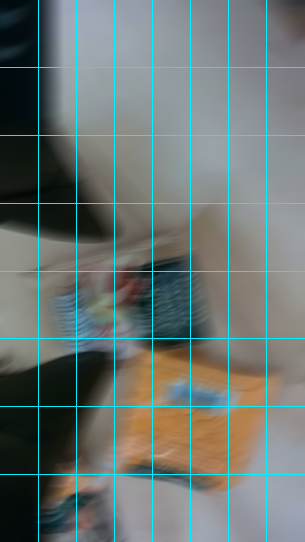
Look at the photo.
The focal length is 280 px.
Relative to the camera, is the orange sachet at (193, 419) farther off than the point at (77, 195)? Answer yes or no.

yes

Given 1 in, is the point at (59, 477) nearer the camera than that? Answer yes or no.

no

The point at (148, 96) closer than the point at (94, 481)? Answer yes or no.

yes

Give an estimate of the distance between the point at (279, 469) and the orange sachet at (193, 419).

2 in

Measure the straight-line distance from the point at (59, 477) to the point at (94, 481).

4 in

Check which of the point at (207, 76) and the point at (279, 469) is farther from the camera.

the point at (279, 469)

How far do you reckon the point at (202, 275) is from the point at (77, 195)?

3 in

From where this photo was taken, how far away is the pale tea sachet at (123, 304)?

5 in

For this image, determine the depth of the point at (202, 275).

5 in

